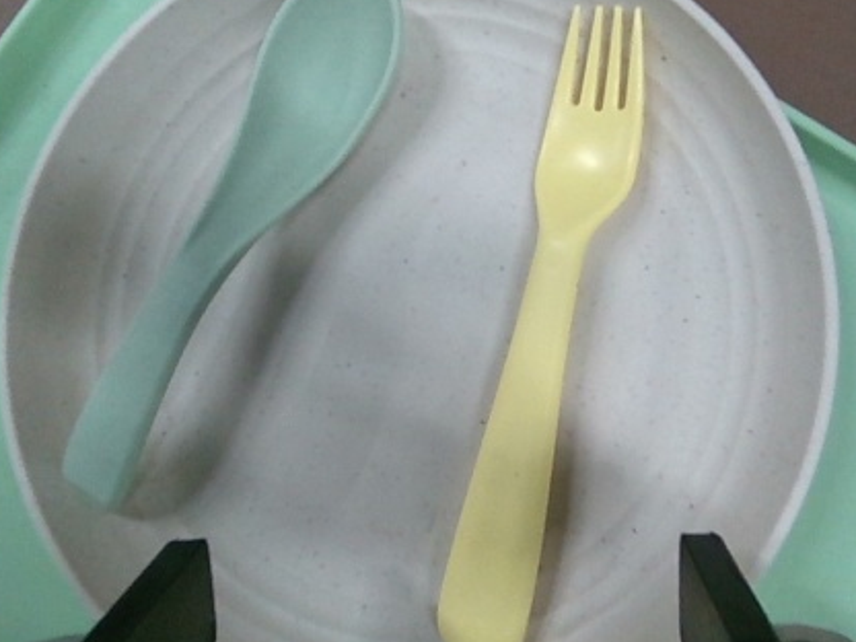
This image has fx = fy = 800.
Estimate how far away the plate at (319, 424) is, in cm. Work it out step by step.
Actual size ≈ 19.3 cm
Edges: (3, 330), (836, 330)
Apparent size = 836 - 3 = 833 px
Depth = focal length * actual size / apparent size = 800 * 19.3 / 833 = 18.5 cm
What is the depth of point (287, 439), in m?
0.205
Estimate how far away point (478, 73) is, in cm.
21.0
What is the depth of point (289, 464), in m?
0.204
